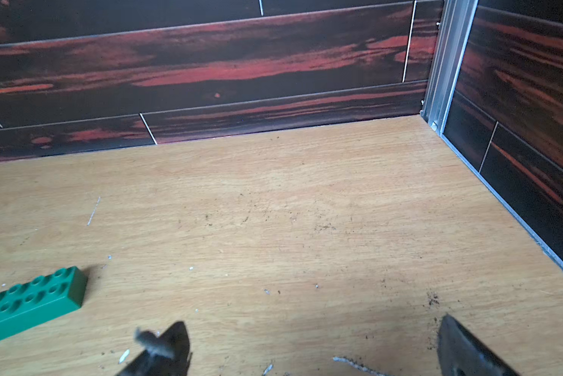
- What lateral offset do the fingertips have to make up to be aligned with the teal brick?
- Left: 238 millimeters
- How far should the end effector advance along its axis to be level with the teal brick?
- About 79 millimeters
